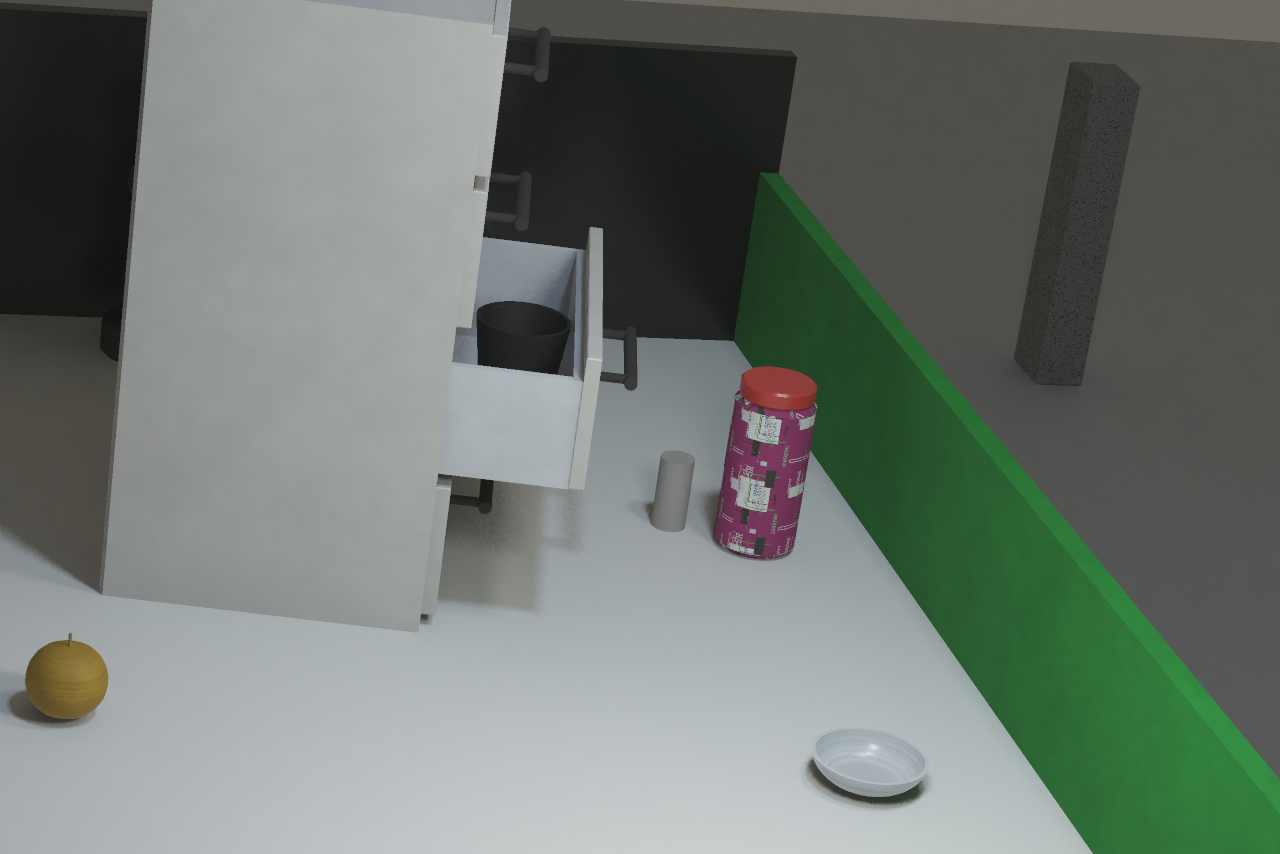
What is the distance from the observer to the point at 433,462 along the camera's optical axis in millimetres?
2695

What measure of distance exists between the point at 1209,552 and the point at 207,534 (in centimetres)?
264.6

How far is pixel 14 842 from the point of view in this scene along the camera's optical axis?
2.37 meters

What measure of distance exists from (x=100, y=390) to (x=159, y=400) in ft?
1.50

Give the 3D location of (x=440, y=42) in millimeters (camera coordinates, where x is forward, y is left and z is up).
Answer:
(2566, 148, 285)

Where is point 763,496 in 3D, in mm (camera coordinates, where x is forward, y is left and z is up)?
(2943, -105, -59)

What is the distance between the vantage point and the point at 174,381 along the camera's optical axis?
8.752 ft

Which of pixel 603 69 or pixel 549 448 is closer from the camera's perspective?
pixel 549 448

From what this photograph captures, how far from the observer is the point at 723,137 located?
3361 millimetres

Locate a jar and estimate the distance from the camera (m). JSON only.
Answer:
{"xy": [766, 462], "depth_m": 2.931}

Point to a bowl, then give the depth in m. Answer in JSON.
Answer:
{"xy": [869, 761], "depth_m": 2.641}

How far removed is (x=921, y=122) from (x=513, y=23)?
2.926 feet

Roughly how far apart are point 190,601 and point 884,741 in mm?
559

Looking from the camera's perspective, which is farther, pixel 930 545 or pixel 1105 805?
pixel 930 545

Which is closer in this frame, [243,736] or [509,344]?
[243,736]

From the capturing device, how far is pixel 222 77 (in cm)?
257.5

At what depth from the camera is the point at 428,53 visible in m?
2.57

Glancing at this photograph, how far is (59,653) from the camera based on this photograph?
8.261 ft

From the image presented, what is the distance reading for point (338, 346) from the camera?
265.8 centimetres
